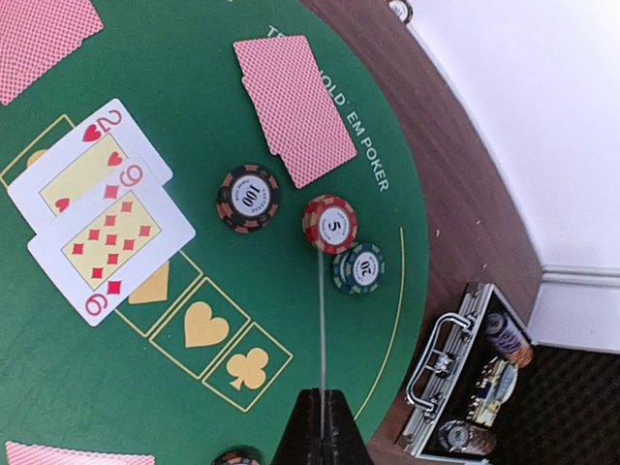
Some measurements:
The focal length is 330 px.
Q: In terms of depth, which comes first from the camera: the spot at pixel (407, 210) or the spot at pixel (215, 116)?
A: the spot at pixel (215, 116)
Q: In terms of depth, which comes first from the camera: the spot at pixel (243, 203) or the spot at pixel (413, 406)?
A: the spot at pixel (243, 203)
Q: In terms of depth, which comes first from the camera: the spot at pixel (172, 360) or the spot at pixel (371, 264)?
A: the spot at pixel (172, 360)
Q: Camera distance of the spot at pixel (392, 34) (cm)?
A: 29.4 cm
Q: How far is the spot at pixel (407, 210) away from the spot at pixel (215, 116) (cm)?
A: 18.4 cm
